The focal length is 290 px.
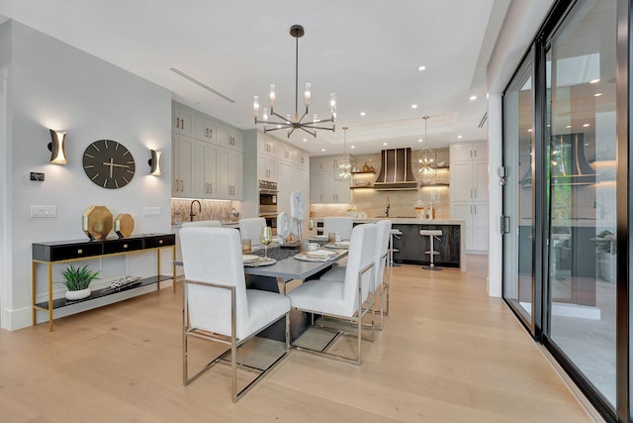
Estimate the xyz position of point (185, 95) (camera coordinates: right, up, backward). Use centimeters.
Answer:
(-199, 175, -440)

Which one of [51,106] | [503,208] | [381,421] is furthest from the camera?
[503,208]

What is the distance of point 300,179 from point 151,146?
438cm

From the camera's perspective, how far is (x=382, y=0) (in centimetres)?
243

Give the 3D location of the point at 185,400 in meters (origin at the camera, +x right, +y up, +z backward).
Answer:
(-0.77, -1.11, -1.70)

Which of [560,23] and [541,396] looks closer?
[541,396]

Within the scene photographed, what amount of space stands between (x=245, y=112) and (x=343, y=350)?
429 centimetres

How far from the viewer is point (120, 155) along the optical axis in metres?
3.61

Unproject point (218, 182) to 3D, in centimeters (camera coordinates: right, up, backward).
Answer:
(-188, 55, -554)

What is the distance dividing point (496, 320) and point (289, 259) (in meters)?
2.25

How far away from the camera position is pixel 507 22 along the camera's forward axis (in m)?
2.62

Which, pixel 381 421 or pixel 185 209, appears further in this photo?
pixel 185 209

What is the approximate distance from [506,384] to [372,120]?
495 cm

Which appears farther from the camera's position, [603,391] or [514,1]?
[514,1]

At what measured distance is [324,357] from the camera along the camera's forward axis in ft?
7.23

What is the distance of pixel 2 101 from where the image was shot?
2820mm

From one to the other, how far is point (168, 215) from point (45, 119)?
1744 mm

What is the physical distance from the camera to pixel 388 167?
7.96 metres

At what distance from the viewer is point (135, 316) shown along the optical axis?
121 inches

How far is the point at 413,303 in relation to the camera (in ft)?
11.3

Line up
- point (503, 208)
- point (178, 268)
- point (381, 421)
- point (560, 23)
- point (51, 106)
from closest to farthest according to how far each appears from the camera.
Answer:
point (381, 421) < point (560, 23) < point (51, 106) < point (503, 208) < point (178, 268)

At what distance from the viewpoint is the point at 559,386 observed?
5.98 ft

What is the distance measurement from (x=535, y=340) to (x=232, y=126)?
5.73 metres
